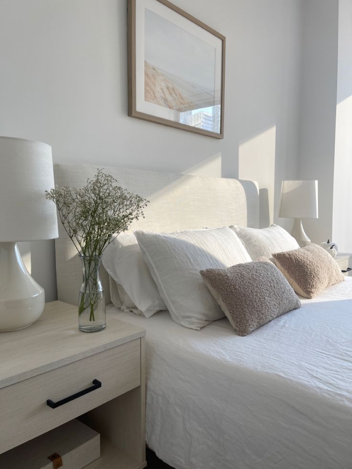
**Question:** Is the cream headboard @ (160,212) or is the table lamp @ (299,205) the farther one from the camera?
**Answer:** the table lamp

**Question:** Is the white pillow @ (186,268) or is the point at (23,310) the farther one from the camera?
**Answer:** the white pillow @ (186,268)

**Question:** Is the point at (155,401) or is the point at (64,29) the farther one from the camera?
**Answer:** the point at (64,29)

**Question:** Is the beige boucle cushion @ (251,294) or is the point at (7,200) the farther one from the camera?
**Answer:** the beige boucle cushion @ (251,294)

**Question:** How distant is the white pillow @ (186,268) from the table lamp @ (299,205)? In feet, please. Round it. Don't use digits.
**Answer:** six feet

**Question:** How far apart are the cream headboard @ (160,212) and the point at (155,401) in real space, point to point? In feet, please. Round it. Don't use digits.
**Answer:** three feet

